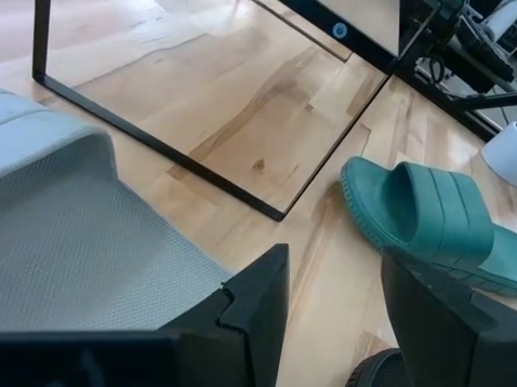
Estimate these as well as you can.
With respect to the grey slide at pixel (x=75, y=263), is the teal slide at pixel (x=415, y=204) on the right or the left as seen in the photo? right
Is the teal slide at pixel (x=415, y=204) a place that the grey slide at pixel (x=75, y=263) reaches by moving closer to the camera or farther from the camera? farther
